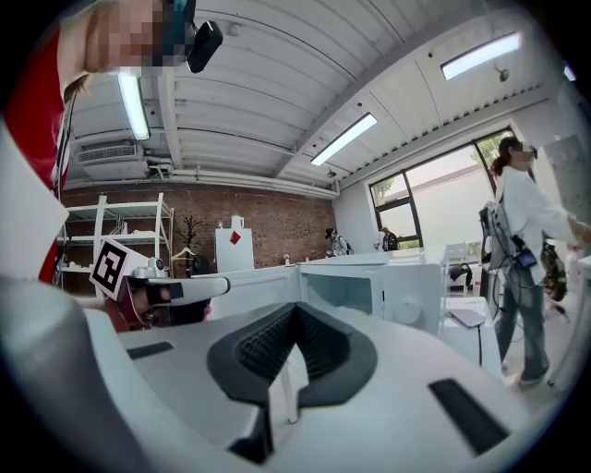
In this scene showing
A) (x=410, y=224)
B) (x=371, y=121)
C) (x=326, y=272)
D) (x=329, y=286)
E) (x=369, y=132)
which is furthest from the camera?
(x=410, y=224)

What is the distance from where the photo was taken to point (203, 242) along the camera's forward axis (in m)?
2.119

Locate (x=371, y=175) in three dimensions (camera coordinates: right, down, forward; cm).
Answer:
(178.2, -134.2, 290.0)

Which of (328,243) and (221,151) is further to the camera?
(328,243)

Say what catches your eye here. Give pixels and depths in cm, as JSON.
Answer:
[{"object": "microwave", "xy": [389, 286], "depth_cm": 20.1}]

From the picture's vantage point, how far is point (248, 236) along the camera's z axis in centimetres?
195.9

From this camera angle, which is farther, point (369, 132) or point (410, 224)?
point (410, 224)

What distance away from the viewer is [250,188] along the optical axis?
2740 mm

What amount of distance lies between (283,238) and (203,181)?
1893mm

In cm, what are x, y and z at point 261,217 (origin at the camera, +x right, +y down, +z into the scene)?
(-68.8, -31.6, 276.5)

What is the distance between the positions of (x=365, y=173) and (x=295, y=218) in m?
1.961

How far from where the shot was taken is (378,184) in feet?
9.747

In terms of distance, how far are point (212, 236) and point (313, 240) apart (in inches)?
85.35

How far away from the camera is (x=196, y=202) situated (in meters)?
2.142

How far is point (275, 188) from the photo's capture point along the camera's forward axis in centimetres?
285.5

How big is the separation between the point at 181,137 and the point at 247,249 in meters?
1.984

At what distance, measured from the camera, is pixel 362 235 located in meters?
3.136

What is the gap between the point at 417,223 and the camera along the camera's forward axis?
2278 mm
